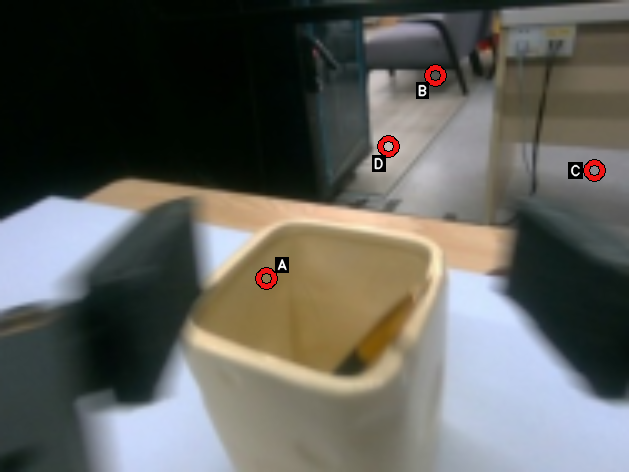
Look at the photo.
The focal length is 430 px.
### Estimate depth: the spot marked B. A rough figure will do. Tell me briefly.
The spot marked B sits about 12 ft away.

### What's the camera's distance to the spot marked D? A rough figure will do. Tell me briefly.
Close to 8 ft.

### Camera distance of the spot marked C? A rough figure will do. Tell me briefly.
I'd say 6 ft.

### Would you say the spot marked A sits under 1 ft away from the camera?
yes

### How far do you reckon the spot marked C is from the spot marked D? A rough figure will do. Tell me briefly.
Estimated: 3 ft.

